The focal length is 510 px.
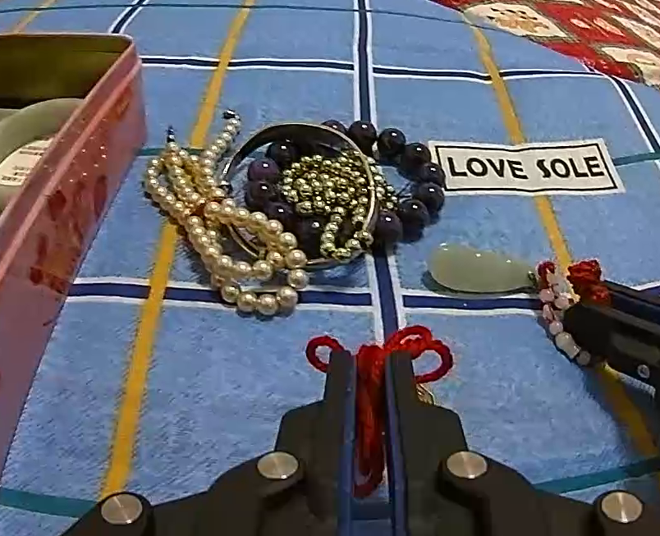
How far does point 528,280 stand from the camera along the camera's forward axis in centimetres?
18.3

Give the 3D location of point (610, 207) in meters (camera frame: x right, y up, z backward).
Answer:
(0.133, 0.028, -0.214)

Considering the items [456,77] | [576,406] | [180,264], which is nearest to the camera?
[576,406]

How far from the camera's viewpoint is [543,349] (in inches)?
6.52

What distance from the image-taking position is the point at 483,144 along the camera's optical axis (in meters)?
0.240

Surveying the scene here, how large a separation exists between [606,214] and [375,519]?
0.174 m

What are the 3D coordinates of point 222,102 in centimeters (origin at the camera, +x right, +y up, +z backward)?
(-5.5, 8.3, -24.2)

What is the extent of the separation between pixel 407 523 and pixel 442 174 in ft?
0.545

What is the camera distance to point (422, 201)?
0.202 m

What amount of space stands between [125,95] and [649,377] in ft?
0.707

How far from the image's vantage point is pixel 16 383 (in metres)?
0.129

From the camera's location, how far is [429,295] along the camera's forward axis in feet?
0.587

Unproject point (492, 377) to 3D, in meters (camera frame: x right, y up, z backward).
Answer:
(0.052, -0.036, -0.157)

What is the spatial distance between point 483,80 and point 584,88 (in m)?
0.062

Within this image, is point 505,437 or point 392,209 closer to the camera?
point 505,437

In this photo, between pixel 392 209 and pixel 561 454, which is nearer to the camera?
pixel 561 454

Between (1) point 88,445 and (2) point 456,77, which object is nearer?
(1) point 88,445

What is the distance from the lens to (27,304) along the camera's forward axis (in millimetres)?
134

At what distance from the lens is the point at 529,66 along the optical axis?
283mm

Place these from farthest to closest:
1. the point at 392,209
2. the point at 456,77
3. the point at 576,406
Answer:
the point at 456,77, the point at 392,209, the point at 576,406

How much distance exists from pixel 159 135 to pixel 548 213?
7.20 inches

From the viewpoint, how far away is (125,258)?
17.5 centimetres

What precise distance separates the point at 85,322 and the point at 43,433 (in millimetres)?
42
